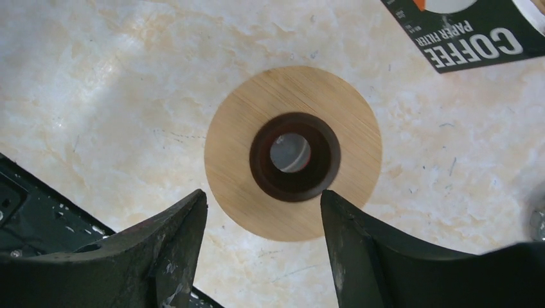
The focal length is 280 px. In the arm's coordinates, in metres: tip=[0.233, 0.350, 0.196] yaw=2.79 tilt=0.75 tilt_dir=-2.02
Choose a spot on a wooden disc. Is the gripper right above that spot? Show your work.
Wooden disc: pixel (292, 89)
Going straight down, the gripper lands at: (261, 180)
Error right in the image: about 0.019 m
Error up in the image: about 0.059 m
Image right, in the arm's axes = (cos(yaw), sin(yaw)) = (cos(2.79), sin(2.79)) = (-0.939, 0.344)
Image up, in the arm's axes = (-sin(yaw), cos(yaw)) = (-0.344, -0.939)
Move = error right * image right + error up * image up = 0.019 * (-0.939, 0.344) + 0.059 * (-0.344, -0.939) = (-0.038, -0.049) m
Goal = tip + move = (0.233, 0.350) + (-0.038, -0.049) = (0.195, 0.301) m
Distance to move = sqrt((-0.038)^2 + (-0.049)^2) = 0.062 m
Lined up (within 0.02 m)? 0.062 >= 0.02, so no
